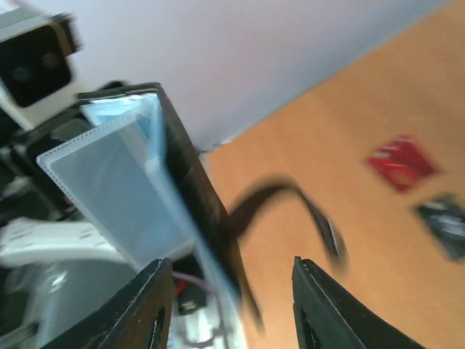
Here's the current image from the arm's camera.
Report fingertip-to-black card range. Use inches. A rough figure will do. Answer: ~16 inches.
